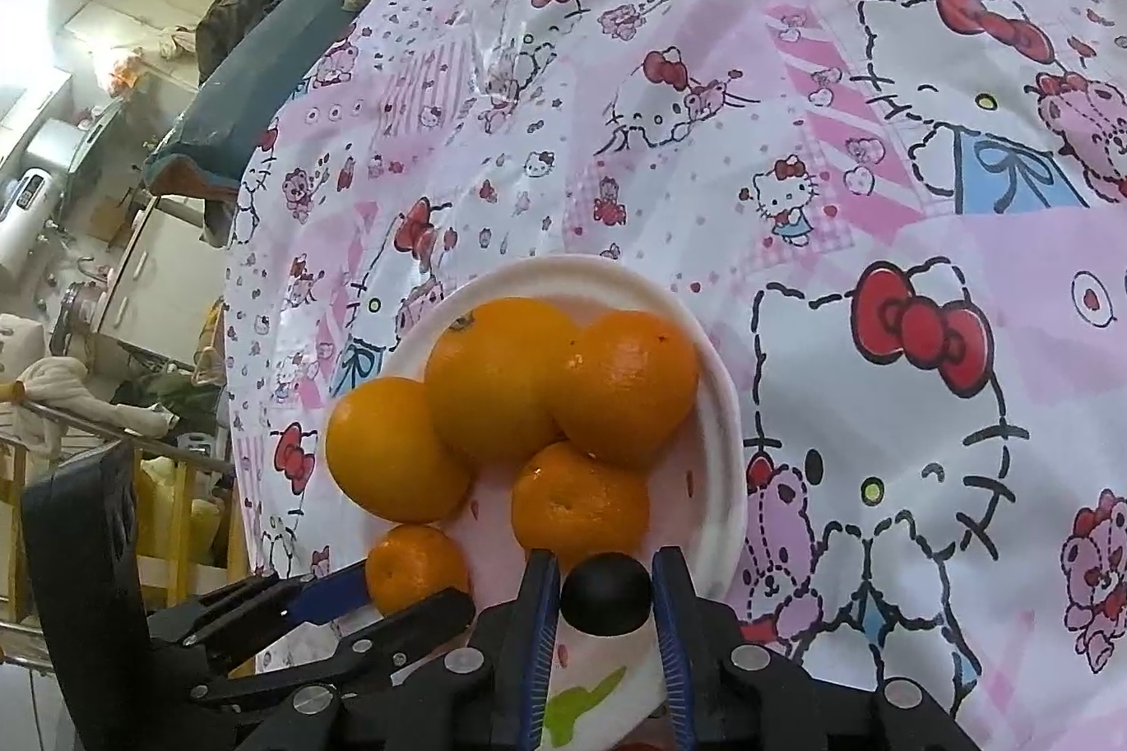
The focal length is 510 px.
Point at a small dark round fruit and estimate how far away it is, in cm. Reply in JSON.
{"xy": [607, 593], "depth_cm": 11.3}
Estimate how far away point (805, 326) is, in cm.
14.0
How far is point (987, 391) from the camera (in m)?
0.101
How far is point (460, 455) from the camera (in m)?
0.195
